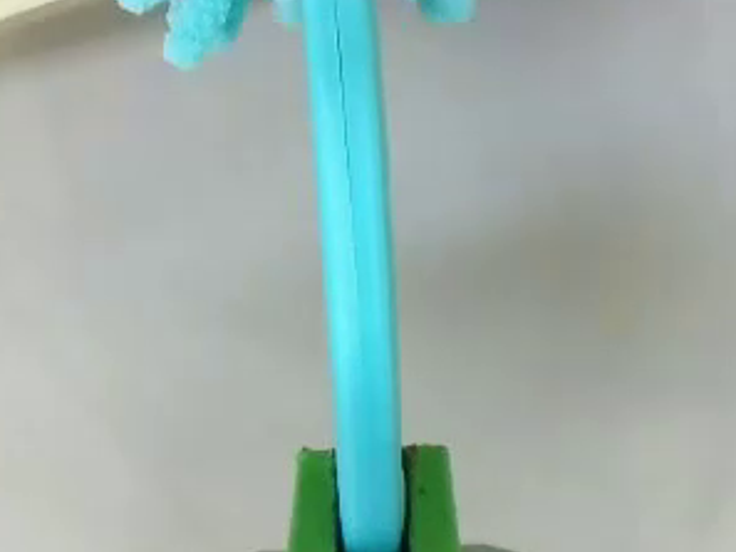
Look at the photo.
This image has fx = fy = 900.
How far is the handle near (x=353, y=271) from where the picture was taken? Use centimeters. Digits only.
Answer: 12.1
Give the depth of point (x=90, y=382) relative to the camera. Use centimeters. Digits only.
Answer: 41.4
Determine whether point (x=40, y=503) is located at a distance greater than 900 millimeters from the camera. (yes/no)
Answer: no
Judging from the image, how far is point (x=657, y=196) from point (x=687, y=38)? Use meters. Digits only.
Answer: 0.059
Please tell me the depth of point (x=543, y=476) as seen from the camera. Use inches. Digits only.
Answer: 14.0
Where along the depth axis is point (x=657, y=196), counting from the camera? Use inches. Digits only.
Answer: 12.6
